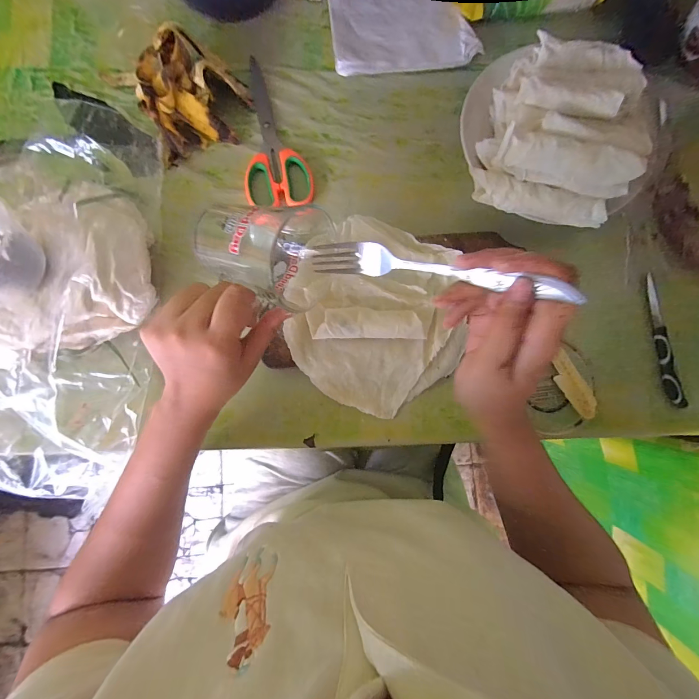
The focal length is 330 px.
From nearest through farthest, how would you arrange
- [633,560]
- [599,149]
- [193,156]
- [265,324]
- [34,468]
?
[265,324] → [599,149] → [34,468] → [193,156] → [633,560]

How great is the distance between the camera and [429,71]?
15.82 inches

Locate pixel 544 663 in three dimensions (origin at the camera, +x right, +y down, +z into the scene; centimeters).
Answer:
(10.2, 16.5, 17.1)

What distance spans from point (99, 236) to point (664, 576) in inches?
30.82

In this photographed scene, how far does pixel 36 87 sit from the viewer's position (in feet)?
1.27

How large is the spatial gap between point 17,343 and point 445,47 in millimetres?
569

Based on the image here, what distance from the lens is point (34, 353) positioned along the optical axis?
12.41 inches

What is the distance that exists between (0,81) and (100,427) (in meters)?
0.43

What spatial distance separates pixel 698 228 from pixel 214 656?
0.58 m

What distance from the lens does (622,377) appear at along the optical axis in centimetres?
36.8

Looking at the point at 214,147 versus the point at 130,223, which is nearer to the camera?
the point at 130,223

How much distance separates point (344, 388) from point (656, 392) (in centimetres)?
34.5

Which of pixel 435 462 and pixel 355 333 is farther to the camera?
pixel 435 462

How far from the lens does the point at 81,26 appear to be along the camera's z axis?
39.9 cm

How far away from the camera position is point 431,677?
0.14 metres

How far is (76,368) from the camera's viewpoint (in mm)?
342

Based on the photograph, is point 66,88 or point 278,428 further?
point 66,88

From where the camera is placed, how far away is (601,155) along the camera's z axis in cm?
29.7

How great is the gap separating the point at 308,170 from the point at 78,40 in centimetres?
32.8

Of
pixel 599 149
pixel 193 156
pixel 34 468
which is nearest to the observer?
pixel 599 149

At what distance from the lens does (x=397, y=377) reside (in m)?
0.35

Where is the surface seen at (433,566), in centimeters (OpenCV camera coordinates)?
(5.8, 15.0, 22.6)

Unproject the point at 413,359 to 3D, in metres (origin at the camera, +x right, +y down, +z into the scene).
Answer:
(0.066, 0.011, 0.341)
